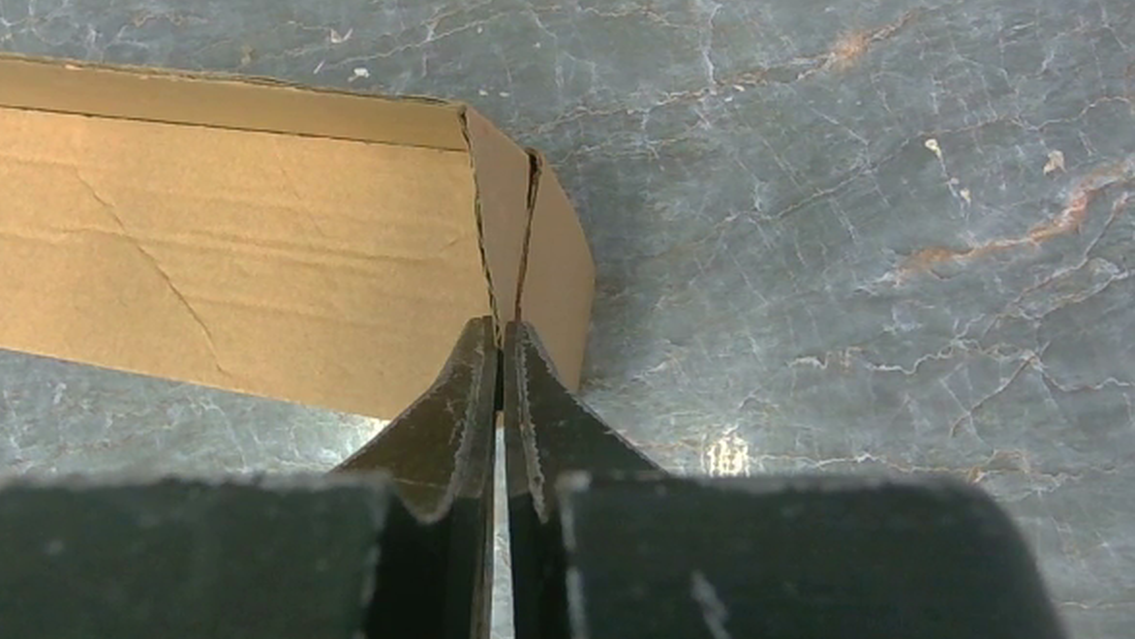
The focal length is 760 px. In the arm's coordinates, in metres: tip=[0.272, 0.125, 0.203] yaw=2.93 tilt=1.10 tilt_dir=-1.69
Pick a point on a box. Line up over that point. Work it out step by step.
Box: pixel (258, 239)
Going straight down, the gripper lands at: (589, 375)
Error right in the picture ≈ -0.059 m
Error up in the picture ≈ 0.025 m
Picture right, in the arm's axes = (cos(yaw), sin(yaw)) = (cos(2.93), sin(2.93)) = (-0.978, 0.210)
Picture up, in the arm's axes = (-sin(yaw), cos(yaw)) = (-0.210, -0.978)
Move = error right · picture right + error up · picture up = -0.059 · (-0.978, 0.210) + 0.025 · (-0.210, -0.978) = (0.052, -0.037) m
Target = tip + move = (0.272, 0.125) + (0.052, -0.037) = (0.324, 0.088) m
Length of the move = √(0.052² + (-0.037)²) = 0.064 m
Lined up to begin with (within 0.02 m)? 0.064 ≥ 0.02, so no
